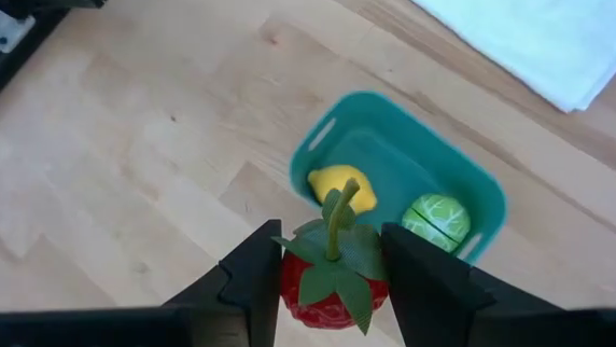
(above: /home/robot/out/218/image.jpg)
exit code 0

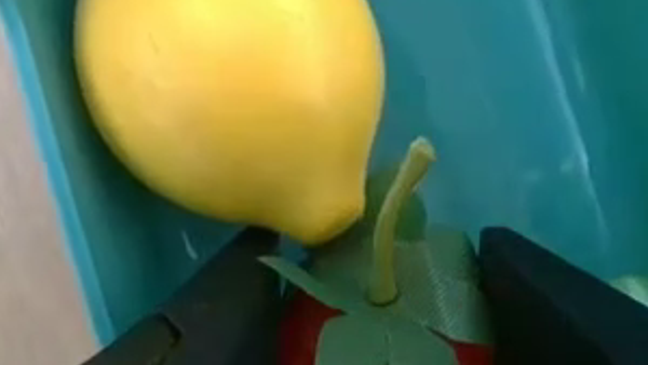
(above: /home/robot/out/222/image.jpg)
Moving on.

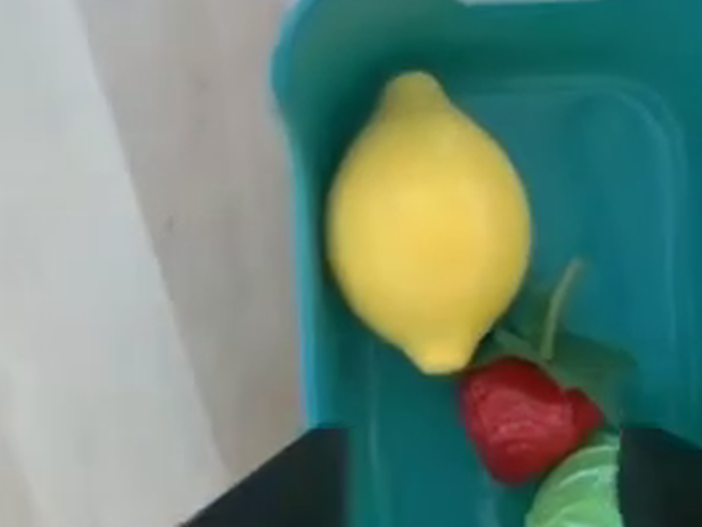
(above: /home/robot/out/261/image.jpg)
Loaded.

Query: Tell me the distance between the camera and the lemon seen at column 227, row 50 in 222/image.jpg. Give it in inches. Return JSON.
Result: {"result_in": 3.2}
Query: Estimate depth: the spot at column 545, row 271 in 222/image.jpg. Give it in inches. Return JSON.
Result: {"result_in": 3.5}
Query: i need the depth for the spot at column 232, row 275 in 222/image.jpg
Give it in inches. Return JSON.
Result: {"result_in": 3.5}
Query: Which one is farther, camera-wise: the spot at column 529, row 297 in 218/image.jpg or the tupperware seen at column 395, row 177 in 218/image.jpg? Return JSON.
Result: {"result": "tupperware seen at column 395, row 177 in 218/image.jpg"}
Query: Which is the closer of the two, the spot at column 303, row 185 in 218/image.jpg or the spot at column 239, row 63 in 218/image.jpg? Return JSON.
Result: {"result": "spot at column 303, row 185 in 218/image.jpg"}
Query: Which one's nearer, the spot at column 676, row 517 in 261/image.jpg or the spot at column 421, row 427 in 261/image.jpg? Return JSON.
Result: {"result": "spot at column 676, row 517 in 261/image.jpg"}
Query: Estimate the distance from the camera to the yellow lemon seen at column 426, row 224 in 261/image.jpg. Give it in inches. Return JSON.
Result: {"result_in": 6.4}
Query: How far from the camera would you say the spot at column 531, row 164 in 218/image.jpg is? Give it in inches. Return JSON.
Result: {"result_in": 12.2}
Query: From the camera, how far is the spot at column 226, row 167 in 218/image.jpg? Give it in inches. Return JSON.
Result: {"result_in": 13.3}
